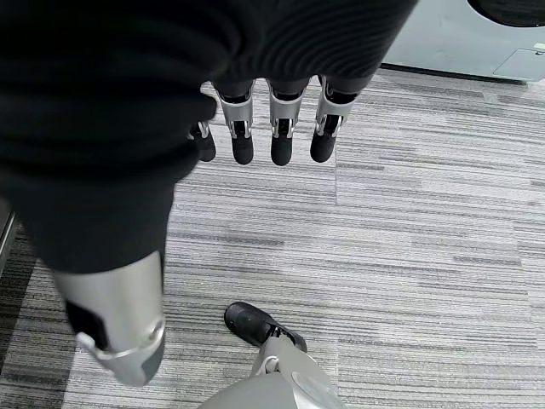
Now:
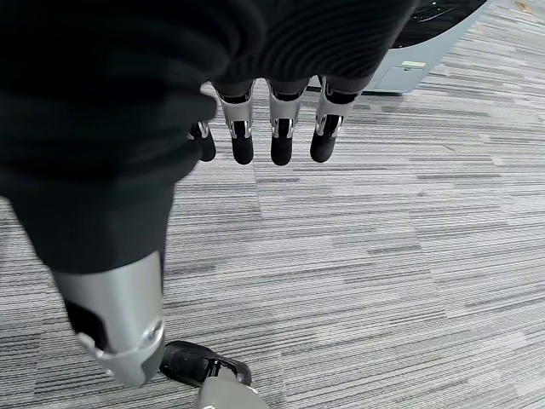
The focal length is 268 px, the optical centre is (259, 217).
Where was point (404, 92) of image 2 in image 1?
[529, 81]
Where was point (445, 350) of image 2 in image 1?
[527, 382]
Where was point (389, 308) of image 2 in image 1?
[468, 323]
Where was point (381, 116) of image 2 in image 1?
[496, 106]
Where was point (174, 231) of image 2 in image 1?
[251, 203]
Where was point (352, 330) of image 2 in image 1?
[420, 335]
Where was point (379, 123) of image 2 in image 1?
[492, 115]
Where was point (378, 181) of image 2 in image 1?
[480, 181]
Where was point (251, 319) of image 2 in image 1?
[312, 300]
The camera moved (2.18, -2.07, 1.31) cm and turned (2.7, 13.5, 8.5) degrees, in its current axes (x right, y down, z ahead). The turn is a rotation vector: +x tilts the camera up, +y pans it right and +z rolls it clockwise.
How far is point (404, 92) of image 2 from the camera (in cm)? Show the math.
Same point in image 1: (529, 81)
Lens distortion: small
With the camera's turn undone = (529, 81) rotated by (-2.7, -13.5, -8.5) degrees = (404, 90)
Disparity in y = 90 - 92 = -2 px, too small to triangulate
Estimated depth ≈ 96.8 cm
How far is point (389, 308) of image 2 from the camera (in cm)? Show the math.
Same point in image 1: (468, 323)
Lens distortion: small
With the camera's turn undone = (468, 323) rotated by (-2.7, -13.5, -8.5) degrees = (395, 298)
Disparity in y = 298 - 308 = -10 px
Pixels from centre = 298 - 217 = 81 px
Depth = (focal length * move down - pixels from centre * move ahead) / disparity = (268 * (-2.07) - 81 * 1.31) / (-10) = (-554.76 - 106.11) / (-10) = -660.87 / (-10) = 66.1 cm
